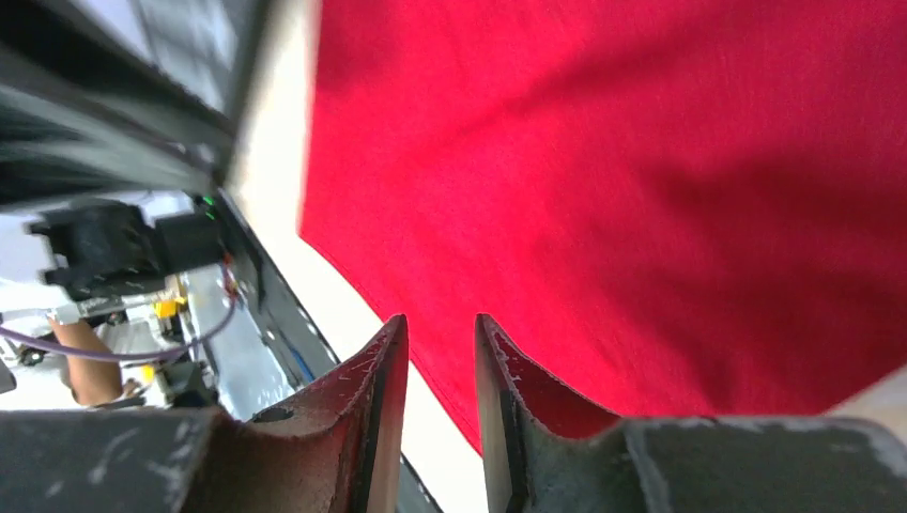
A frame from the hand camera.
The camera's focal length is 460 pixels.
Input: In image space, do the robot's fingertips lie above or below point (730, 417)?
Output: above
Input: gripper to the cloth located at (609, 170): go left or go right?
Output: right
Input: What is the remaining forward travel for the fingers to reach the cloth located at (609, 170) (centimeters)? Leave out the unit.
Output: 2.4
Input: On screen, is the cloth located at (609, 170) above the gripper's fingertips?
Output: yes
